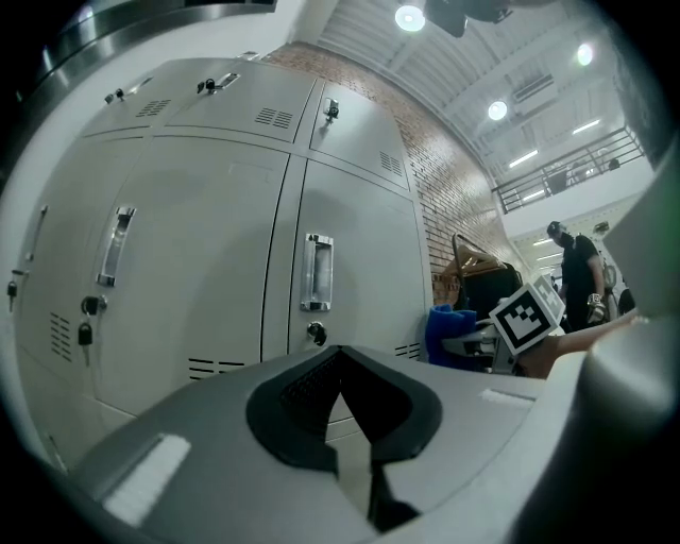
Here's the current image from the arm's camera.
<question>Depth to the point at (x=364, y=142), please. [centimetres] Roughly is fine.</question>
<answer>33 centimetres</answer>
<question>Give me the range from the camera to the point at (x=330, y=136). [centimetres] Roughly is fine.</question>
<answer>29 centimetres</answer>
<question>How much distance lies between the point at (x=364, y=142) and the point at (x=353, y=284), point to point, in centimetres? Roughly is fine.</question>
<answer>35 centimetres</answer>
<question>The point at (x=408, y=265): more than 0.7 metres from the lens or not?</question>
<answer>no</answer>
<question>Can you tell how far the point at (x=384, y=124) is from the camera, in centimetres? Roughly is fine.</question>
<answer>41 centimetres</answer>
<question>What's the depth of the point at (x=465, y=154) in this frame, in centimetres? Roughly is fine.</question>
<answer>277 centimetres</answer>
